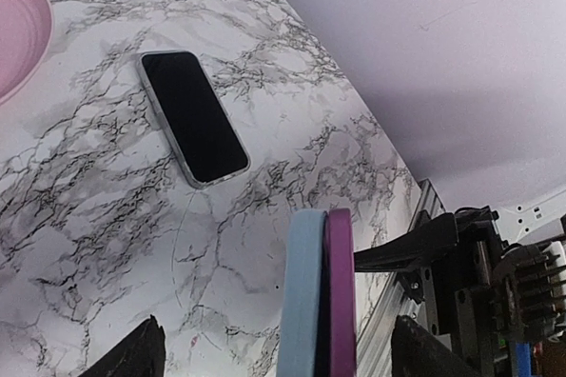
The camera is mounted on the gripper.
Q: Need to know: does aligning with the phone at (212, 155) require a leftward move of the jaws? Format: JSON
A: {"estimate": true}
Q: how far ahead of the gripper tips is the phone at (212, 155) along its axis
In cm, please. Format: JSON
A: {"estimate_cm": 21}
